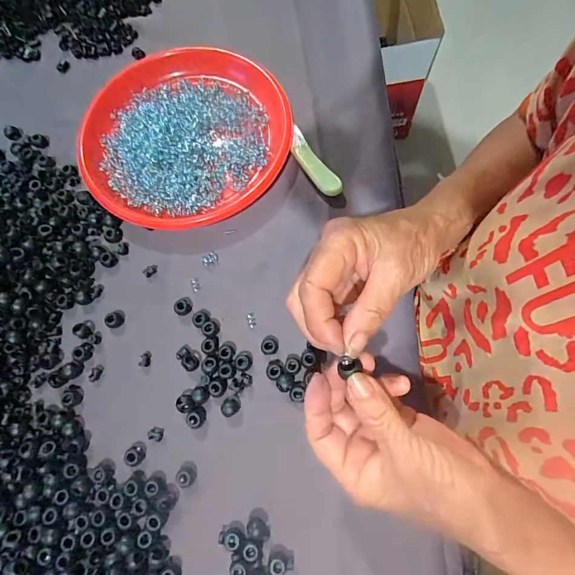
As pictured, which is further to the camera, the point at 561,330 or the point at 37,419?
the point at 37,419

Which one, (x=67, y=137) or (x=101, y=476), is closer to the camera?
(x=101, y=476)

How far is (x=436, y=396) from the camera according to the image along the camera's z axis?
32.7 centimetres

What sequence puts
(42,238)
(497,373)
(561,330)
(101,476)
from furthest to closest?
(42,238)
(101,476)
(497,373)
(561,330)

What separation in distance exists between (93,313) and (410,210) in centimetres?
30.9

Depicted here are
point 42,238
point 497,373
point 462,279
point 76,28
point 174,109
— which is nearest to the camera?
point 497,373

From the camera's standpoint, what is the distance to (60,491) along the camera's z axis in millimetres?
303

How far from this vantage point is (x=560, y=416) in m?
0.196

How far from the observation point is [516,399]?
23.1 centimetres

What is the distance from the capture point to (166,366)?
34.4cm

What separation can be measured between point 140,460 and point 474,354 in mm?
293

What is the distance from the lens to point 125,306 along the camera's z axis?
360 millimetres

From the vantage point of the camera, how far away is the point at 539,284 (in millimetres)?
204

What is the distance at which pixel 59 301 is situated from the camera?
35.5 centimetres

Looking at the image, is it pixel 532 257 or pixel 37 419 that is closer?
pixel 532 257

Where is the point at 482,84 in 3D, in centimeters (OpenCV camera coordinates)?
(46.3, -48.2, 85.6)

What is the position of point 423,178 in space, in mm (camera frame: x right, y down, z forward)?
(340, -272, 903)

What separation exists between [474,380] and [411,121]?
818 millimetres

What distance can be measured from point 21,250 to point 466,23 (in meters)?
0.845

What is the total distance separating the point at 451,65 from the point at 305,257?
0.697 m

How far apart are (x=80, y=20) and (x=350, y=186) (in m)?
0.415

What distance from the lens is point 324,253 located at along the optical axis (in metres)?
0.215

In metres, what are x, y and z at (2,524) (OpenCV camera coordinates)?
(-0.233, 0.193, 0.294)
